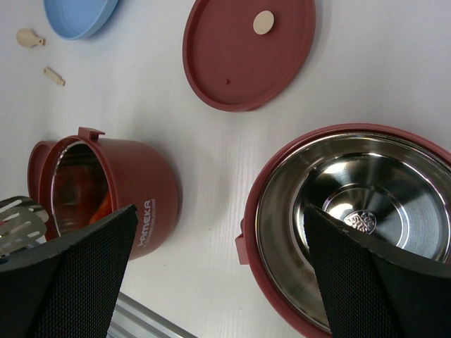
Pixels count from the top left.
> How close are the fingertips to the bowl at [378, 177], distance-wise? No need to be exact.
13 centimeters
> distance camera the light-blue plate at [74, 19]
No need to be exact.
43 centimeters
> how far left-right is the light-blue plate relative to the hand
No need to be exact.
left: 23 centimeters
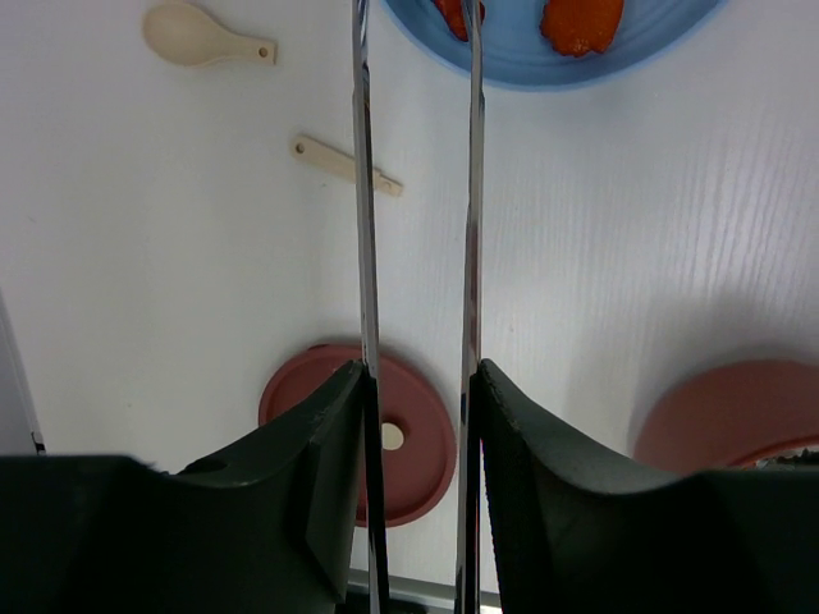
> How close are the fingertips to the food at [579, 26], distance-wise? No need to be exact.
19 centimeters
> distance camera the beige spoon at [183, 35]
No need to be exact.
28 centimeters
> how far left-right is the blue plate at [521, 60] relative to the hand
No need to be exact.
right: 5 centimeters
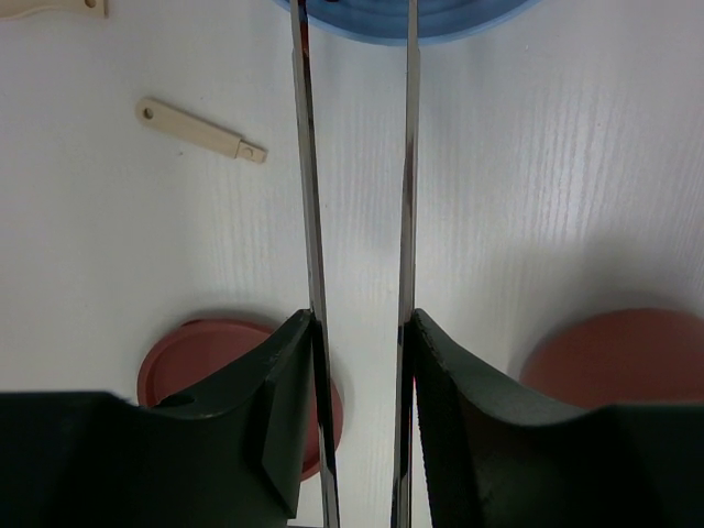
> How close are the fingertips to the blue plate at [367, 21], distance-wise? No need to be exact.
14 centimeters
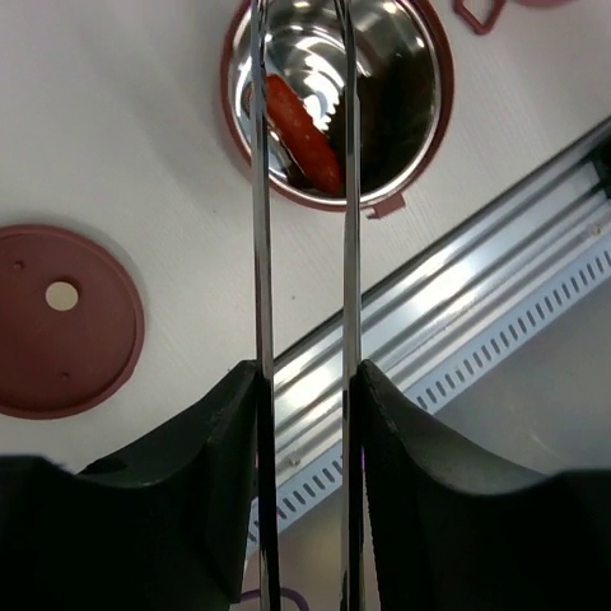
> How close are the fingertips to the food at [309, 145], distance-wise? No need to be exact.
24 centimeters
